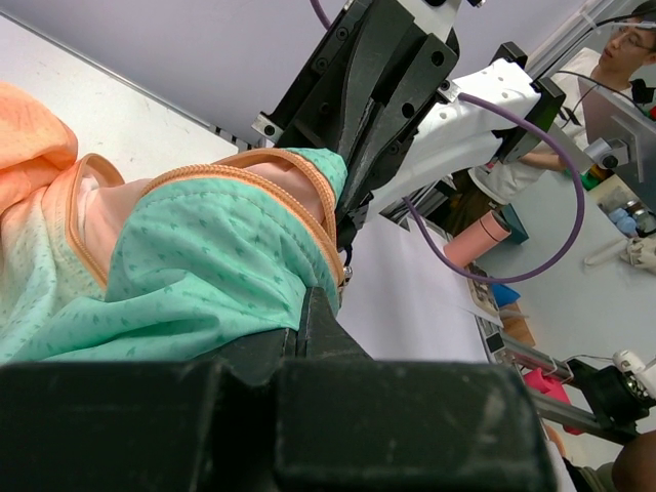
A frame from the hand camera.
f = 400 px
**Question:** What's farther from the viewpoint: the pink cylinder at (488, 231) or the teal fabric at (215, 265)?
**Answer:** pink cylinder

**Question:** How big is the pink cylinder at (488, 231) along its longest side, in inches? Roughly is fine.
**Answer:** 6

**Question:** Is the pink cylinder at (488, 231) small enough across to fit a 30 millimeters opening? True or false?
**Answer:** false

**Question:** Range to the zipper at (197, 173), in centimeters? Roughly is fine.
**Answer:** 13

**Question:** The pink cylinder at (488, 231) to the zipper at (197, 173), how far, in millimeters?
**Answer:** 815

